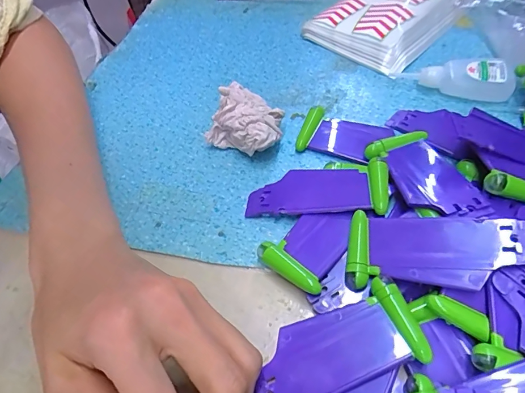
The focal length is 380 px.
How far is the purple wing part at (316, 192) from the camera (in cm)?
24.7
